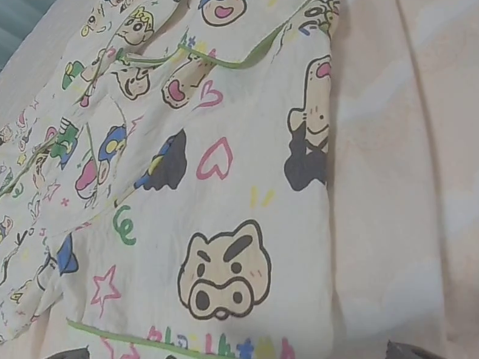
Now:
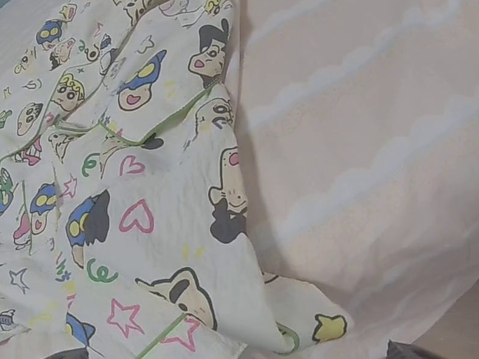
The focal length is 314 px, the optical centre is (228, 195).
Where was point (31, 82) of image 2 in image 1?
[98, 33]
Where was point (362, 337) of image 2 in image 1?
out of view
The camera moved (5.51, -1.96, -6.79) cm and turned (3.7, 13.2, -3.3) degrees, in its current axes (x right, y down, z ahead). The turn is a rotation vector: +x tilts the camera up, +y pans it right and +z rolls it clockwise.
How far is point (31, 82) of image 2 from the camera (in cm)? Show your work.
Same point in image 1: (98, 33)
Lens distortion: too large to triangulate
Depth by eye ≈ 36.2 cm
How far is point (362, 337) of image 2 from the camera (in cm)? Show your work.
Same point in image 1: out of view, so can't triangulate
Depth by eye ≈ 26.4 cm
